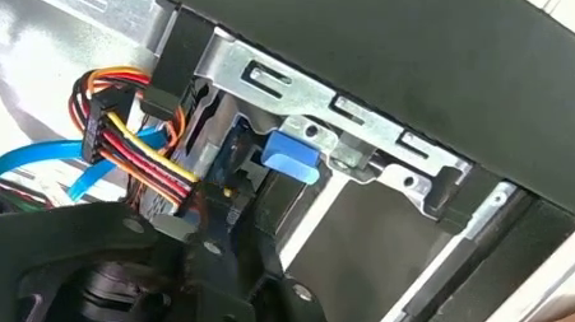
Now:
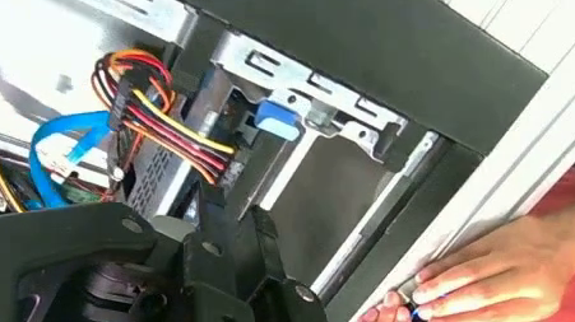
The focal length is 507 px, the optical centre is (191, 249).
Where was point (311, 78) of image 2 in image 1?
[335, 102]
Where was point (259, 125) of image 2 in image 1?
[267, 162]
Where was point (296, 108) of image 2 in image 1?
[318, 143]
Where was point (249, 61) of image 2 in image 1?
[247, 76]
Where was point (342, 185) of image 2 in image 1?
[386, 244]
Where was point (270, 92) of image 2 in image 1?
[282, 120]
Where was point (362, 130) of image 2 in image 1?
[409, 176]
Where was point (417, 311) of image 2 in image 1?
out of view
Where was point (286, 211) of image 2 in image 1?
[320, 271]
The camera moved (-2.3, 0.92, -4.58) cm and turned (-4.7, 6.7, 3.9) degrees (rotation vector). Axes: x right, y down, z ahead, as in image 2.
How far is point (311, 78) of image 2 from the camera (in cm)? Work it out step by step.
In image 1: (335, 102)
Lens distortion: small
With the camera's turn undone = (335, 102) rotated by (4.7, -6.7, -3.9) degrees = (264, 52)
Shift in x = 264 - 311 = -47 px
Pixels from centre = 264 - 191 = 73 px
Depth = (focal length × move right - pixels from centre × move ahead) / shift = (507 × (-2.3) - 73 × (-4.58)) / (-47) = (-1166.1 - (-334.34)) / (-47) = -831.76 / (-47) = 17.7 cm
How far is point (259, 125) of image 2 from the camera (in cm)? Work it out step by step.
In image 1: (267, 162)
Lens distortion: small
With the camera's turn undone = (267, 162) rotated by (4.7, -6.7, -3.9) degrees = (200, 117)
Shift in x = 200 - 259 = -59 px
Pixels from centre = 200 - 191 = 9 px
Depth = (focal length × move right - pixels from centre × move ahead) / shift = (507 × (-2.3) - 9 × (-4.58)) / (-59) = (-1166.1 - (-41.22)) / (-59) = -1124.88 / (-59) = 19.1 cm
